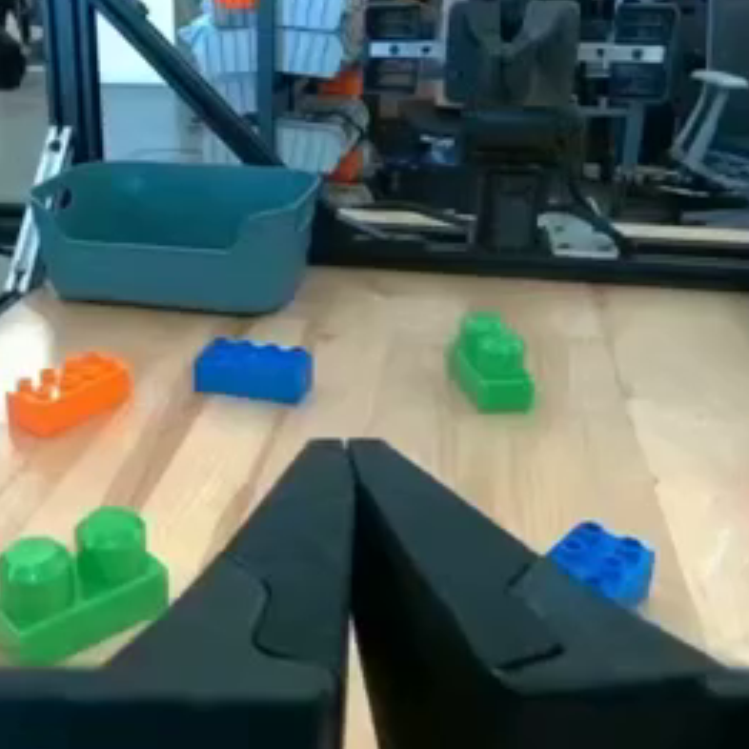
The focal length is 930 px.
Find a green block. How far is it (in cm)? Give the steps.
Pixel: (61, 601)
Edges: (46, 539), (93, 640)
Size in the image = √((93 - 46)² + (640 - 539)²) = 111 px
Real size ≈ 4.0 cm
Distance = focal length × real size / size in the image = 930 × 4.0 / 111 = 33.5 cm
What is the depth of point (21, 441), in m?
0.471
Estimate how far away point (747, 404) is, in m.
0.510
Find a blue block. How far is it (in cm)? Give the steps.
Pixel: (253, 370)
Edges: (198, 363), (309, 378)
Size in the image = √((309 - 198)² + (378 - 363)²) = 112 px
Real size ≈ 6.4 cm
Distance = focal length × real size / size in the image = 930 × 6.4 / 112 = 53.1 cm
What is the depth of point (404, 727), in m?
0.079
